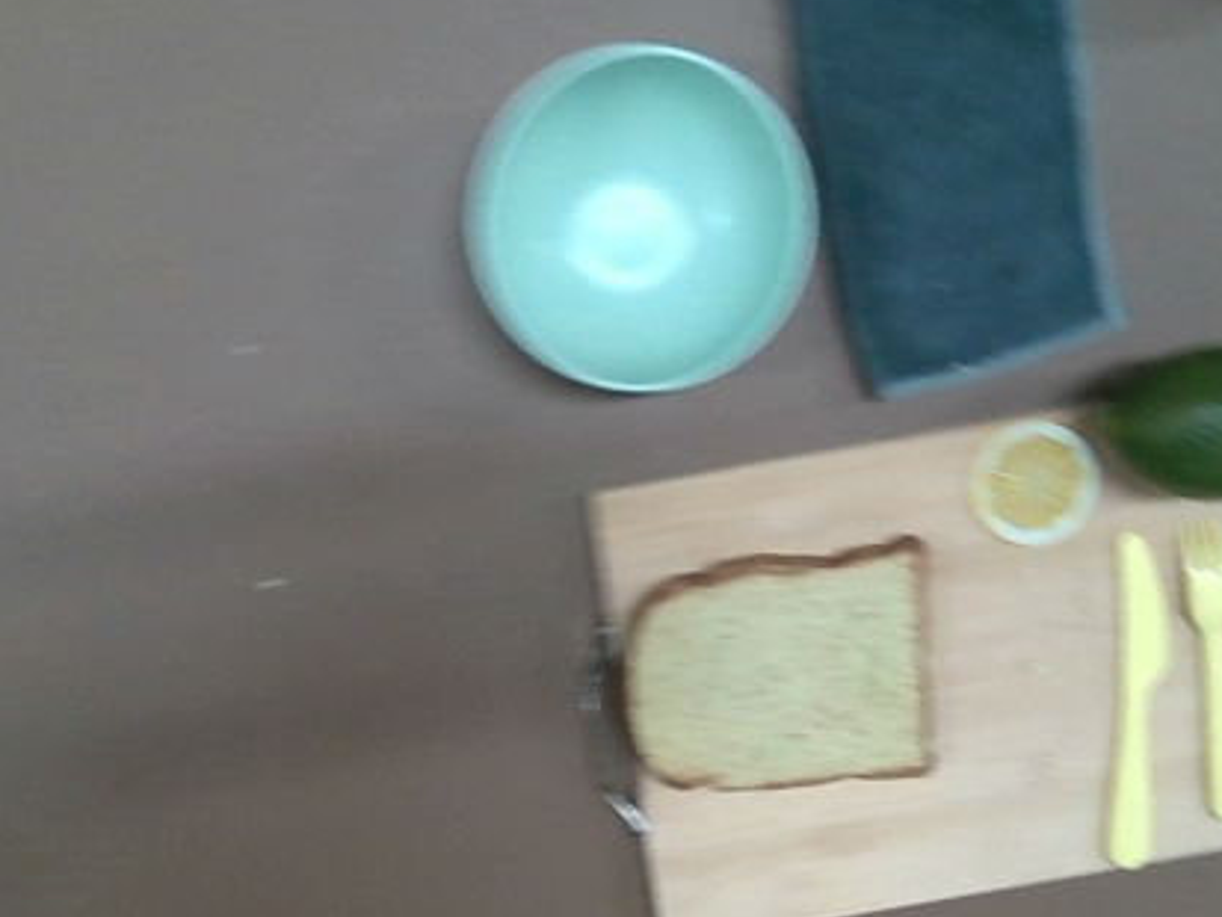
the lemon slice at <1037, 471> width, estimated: 6.2cm.
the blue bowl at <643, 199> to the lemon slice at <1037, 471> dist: 22.1cm.
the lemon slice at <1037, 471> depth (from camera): 53.1cm.
